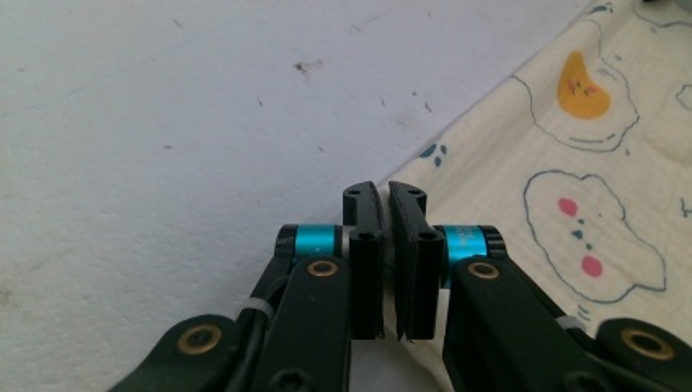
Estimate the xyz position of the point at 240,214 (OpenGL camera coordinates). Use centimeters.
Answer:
(-3.6, -0.6, -12.0)

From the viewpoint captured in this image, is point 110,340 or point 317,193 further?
point 317,193

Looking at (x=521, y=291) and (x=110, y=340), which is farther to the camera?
(x=110, y=340)

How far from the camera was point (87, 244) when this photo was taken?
106mm

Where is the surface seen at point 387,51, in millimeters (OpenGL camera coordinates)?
(20, 71, -173)

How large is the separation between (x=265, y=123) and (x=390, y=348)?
0.309 feet

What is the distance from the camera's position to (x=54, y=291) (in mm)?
99

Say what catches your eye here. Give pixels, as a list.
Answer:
- cloth (573, 187)

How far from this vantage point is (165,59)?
0.14 metres

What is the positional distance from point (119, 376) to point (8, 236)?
0.06 m

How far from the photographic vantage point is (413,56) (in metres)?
0.17

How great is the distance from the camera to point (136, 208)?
0.11m

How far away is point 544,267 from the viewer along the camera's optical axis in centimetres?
10.9

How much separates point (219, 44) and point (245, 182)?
0.232 feet

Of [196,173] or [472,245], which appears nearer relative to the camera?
[472,245]

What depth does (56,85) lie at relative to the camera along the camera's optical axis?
130 mm

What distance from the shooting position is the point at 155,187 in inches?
4.68

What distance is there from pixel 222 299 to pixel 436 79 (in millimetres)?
135
